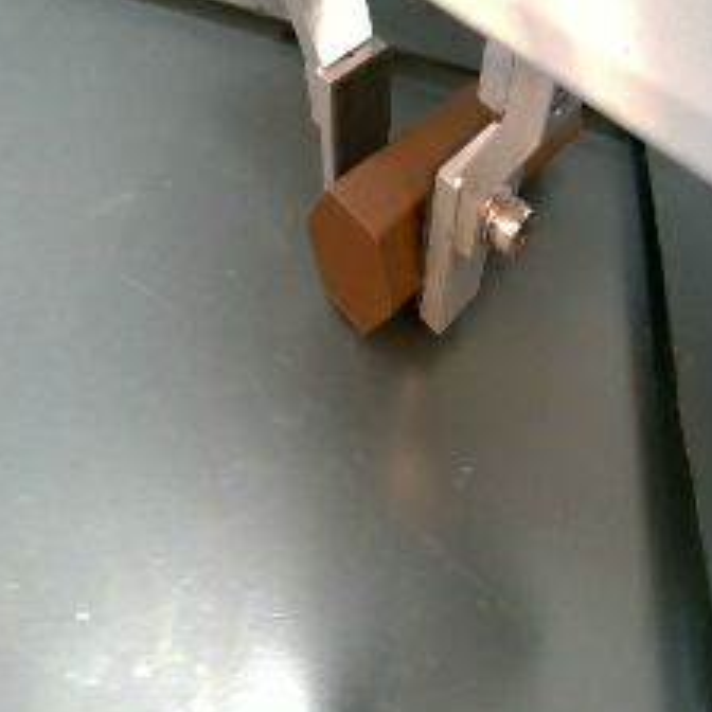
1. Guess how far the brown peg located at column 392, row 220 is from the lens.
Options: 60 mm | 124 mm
124 mm
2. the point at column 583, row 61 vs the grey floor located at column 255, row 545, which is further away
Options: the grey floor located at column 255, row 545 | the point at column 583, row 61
the grey floor located at column 255, row 545
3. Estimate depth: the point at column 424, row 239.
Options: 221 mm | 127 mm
127 mm
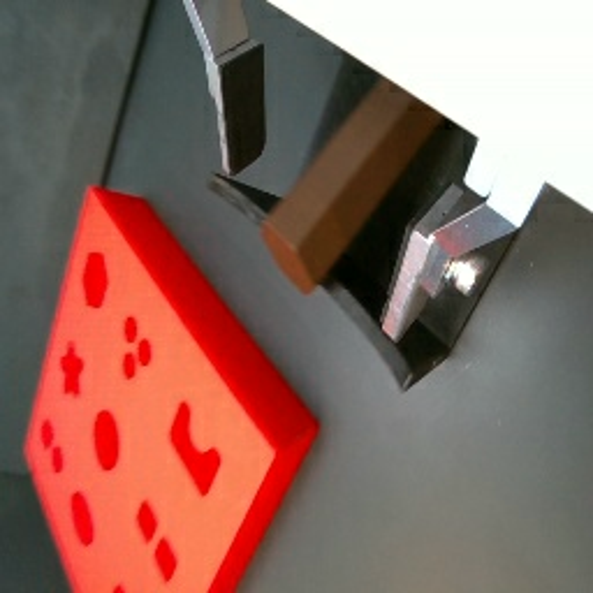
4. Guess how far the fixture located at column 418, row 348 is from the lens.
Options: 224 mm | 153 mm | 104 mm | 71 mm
153 mm
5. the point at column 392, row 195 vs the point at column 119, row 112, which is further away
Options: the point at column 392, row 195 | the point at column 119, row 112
the point at column 119, row 112
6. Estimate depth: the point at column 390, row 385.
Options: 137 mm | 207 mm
207 mm
